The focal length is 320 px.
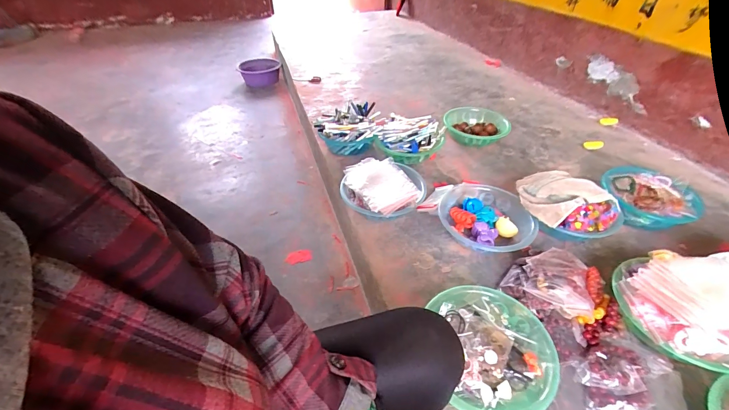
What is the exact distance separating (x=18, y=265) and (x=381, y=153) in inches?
38.70

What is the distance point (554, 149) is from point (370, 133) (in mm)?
667

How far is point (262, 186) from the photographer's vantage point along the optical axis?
55.05 inches

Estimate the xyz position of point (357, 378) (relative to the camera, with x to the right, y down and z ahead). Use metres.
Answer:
(-0.007, 0.187, 0.349)

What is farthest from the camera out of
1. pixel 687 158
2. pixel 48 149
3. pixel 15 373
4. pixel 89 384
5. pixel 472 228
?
pixel 687 158

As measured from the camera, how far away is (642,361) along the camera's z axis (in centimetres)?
58.2

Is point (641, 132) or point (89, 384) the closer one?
point (89, 384)

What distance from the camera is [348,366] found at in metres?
0.36

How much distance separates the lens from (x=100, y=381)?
5.74 inches

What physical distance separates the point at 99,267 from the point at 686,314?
2.647 ft

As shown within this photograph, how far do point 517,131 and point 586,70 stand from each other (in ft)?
1.57

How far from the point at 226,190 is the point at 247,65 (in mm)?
1417

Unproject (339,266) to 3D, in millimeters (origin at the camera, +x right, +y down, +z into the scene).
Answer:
(-78, 194, 1021)

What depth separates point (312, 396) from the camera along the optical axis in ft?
1.06

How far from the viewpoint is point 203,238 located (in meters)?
0.27

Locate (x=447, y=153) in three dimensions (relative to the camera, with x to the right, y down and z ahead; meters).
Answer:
(0.284, -0.177, 1.116)

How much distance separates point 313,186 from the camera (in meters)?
1.35

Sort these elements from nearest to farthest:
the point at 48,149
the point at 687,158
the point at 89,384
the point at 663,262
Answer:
the point at 89,384 → the point at 48,149 → the point at 663,262 → the point at 687,158

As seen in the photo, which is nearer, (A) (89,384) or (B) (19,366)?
(B) (19,366)

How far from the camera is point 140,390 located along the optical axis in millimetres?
159

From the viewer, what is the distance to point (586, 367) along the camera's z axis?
0.58 meters

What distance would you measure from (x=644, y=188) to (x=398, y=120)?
2.351 feet

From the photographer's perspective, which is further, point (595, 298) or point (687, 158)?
point (687, 158)
